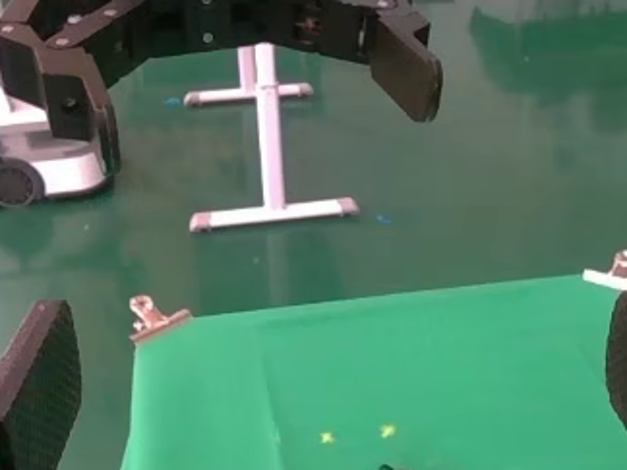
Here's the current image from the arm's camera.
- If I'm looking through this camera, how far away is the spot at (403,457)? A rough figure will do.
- approximately 78 cm
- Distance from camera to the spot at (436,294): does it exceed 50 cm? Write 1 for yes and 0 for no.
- 1
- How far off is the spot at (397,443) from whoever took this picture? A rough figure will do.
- approximately 79 cm
